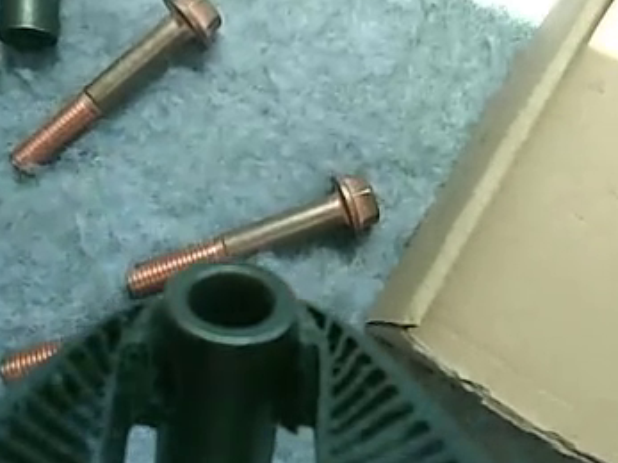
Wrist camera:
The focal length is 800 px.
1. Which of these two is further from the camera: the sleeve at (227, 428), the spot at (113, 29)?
The spot at (113, 29).
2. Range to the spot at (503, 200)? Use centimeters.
Roughly 25 cm.
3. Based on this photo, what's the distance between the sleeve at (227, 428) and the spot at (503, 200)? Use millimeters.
Roughly 152 mm.
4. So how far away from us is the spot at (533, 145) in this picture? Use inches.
Roughly 10 in.
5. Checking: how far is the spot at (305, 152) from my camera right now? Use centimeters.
Roughly 24 cm.
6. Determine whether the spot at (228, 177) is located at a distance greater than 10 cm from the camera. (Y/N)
Y.
